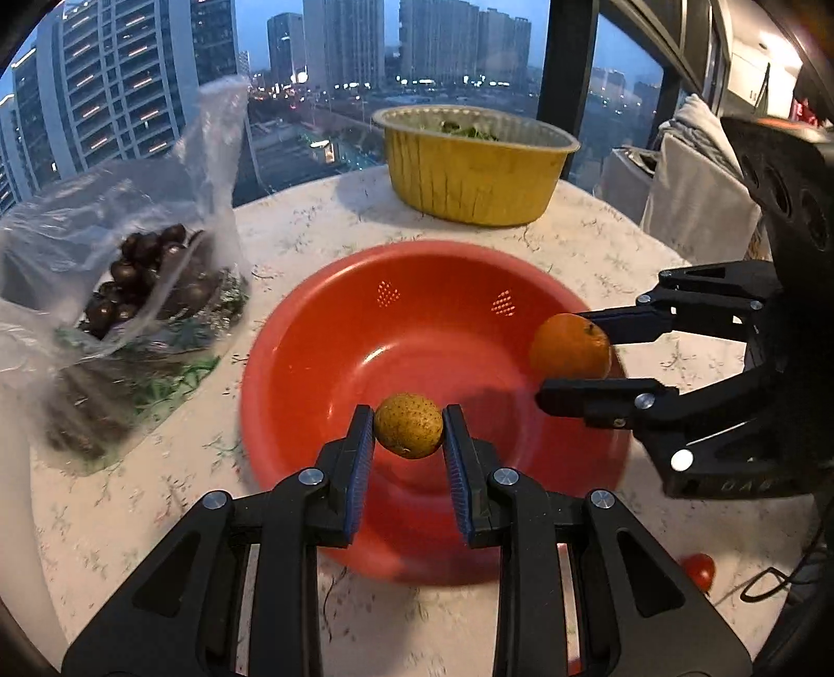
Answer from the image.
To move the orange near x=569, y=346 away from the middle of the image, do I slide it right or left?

Right

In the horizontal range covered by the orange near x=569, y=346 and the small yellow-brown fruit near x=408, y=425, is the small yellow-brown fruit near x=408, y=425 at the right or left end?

Left

